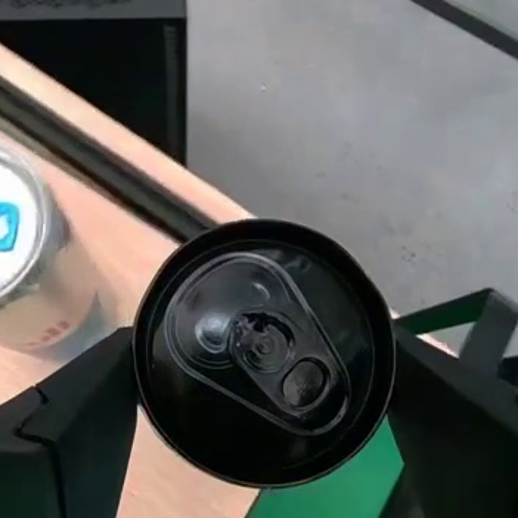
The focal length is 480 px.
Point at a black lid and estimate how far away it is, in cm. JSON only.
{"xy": [264, 344], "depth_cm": 9.6}
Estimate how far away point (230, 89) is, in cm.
135.9
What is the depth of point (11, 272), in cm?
12.7
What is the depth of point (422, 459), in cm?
8.5
